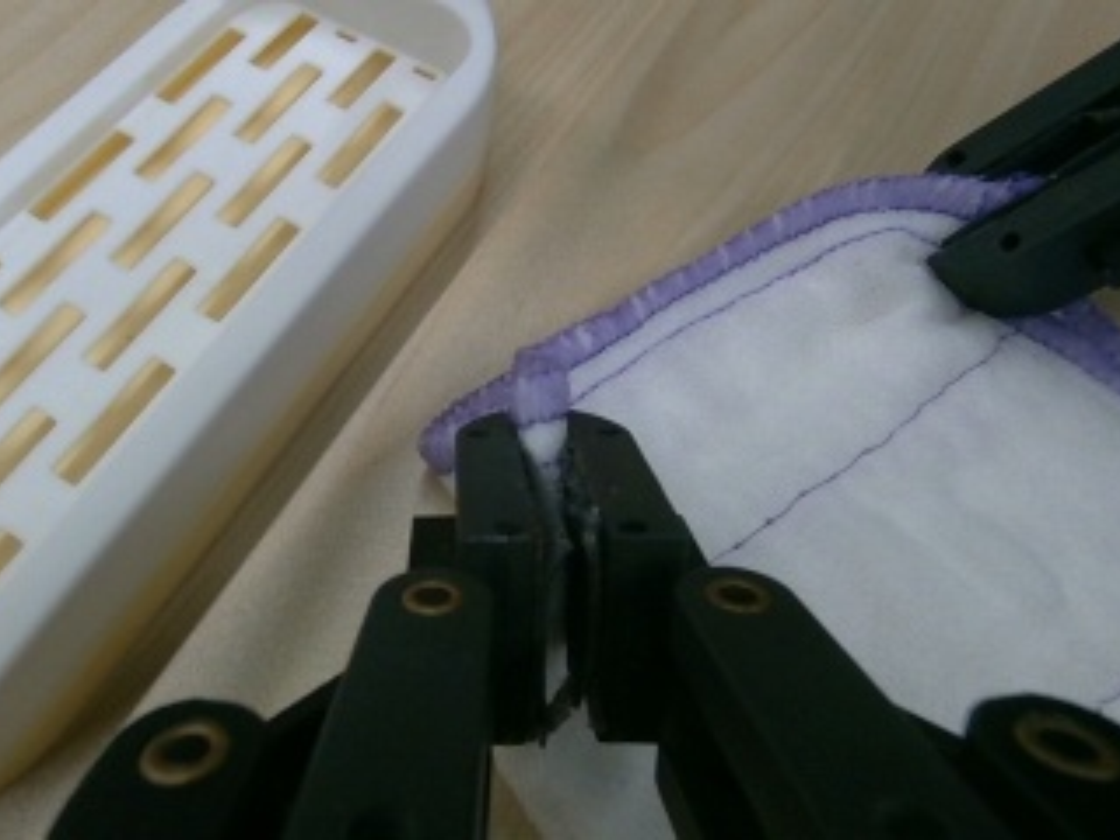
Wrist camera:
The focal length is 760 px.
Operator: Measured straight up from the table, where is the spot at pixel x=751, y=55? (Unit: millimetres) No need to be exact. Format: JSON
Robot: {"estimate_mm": 0}
